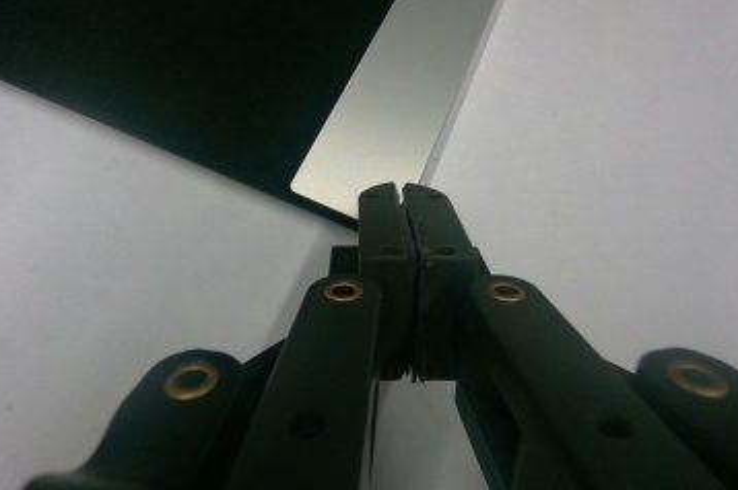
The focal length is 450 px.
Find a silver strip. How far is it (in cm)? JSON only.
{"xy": [384, 132], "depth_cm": 12.6}
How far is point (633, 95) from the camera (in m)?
0.145
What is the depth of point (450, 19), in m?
0.147
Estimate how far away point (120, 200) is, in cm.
10.8
